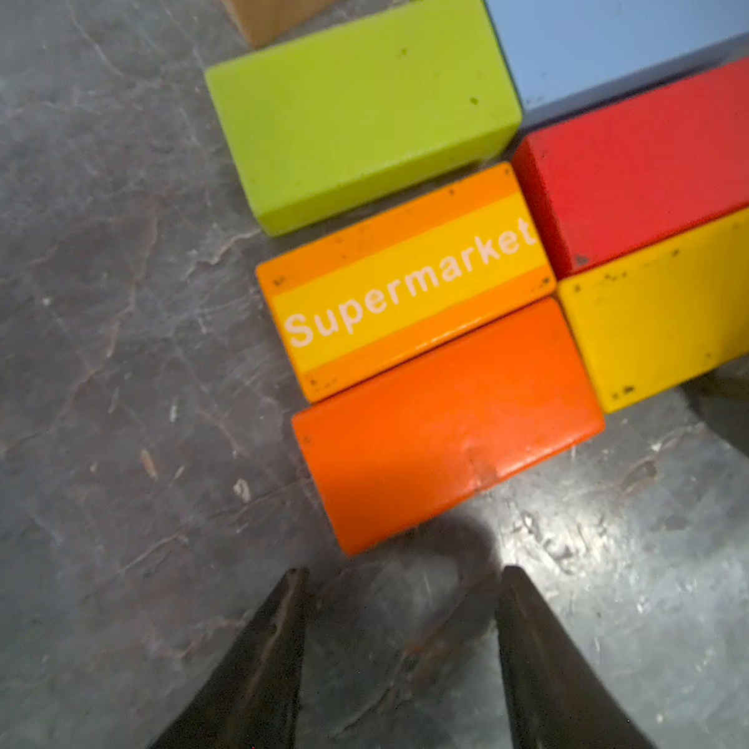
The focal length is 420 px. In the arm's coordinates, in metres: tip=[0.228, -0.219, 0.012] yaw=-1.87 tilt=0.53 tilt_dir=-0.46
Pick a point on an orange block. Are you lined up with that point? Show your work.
Orange block: at (444, 422)
Spot straight below the gripper: (398, 591)
Error right in the image ≈ 0.008 m
Error up in the image ≈ 0.038 m
Image right, in the arm's axes = (cos(yaw), sin(yaw)) = (cos(-1.87), sin(-1.87)) = (-0.295, -0.956)
Image up, in the arm's axes = (-sin(yaw), cos(yaw)) = (0.956, -0.295)
Move = error right * image right + error up * image up = 0.008 * (-0.295, -0.956) + 0.038 * (0.956, -0.295) = (0.034, -0.019) m
Target = tip + move = (0.228, -0.219) + (0.034, -0.019) = (0.262, -0.238) m
Distance to move = sqrt(0.034^2 + (-0.019)^2) = 0.039 m
Lined up (within 0.02 m)? 0.039 >= 0.02, so no
